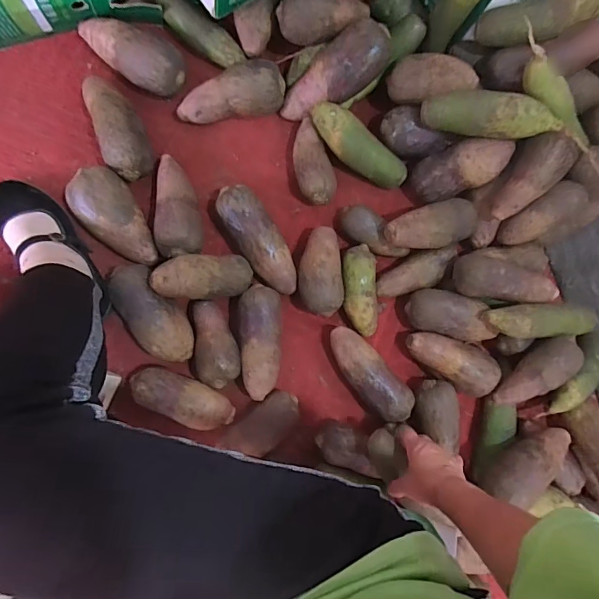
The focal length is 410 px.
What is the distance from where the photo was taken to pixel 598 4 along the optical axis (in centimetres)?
59.5

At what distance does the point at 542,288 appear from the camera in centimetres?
65.0

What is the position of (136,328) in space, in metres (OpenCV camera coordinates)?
(-0.233, 0.042, 0.588)

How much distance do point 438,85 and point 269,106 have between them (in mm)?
263

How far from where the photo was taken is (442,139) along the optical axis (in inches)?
26.93

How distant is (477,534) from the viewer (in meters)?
0.420

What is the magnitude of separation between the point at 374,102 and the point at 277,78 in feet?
0.597

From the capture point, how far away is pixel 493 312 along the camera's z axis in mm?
637

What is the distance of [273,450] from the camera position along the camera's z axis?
0.618 m

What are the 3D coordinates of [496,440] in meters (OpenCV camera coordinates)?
(0.327, 0.234, 0.683)

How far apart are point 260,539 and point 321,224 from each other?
49.5 cm

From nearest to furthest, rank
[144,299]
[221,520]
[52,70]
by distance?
1. [221,520]
2. [144,299]
3. [52,70]

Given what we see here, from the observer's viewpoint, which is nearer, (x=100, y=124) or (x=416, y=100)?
(x=100, y=124)

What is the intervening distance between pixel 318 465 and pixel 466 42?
737 mm

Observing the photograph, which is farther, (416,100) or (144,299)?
(416,100)

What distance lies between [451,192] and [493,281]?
16.2 cm

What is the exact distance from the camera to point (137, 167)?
608 mm

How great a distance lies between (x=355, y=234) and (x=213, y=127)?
0.301m

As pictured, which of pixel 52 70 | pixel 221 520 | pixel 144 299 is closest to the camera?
pixel 221 520

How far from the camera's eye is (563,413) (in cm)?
71.7

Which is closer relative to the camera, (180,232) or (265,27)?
(180,232)

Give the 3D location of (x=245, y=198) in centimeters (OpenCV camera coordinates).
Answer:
(-8.1, -15.3, 61.8)

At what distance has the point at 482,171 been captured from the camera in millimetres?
641
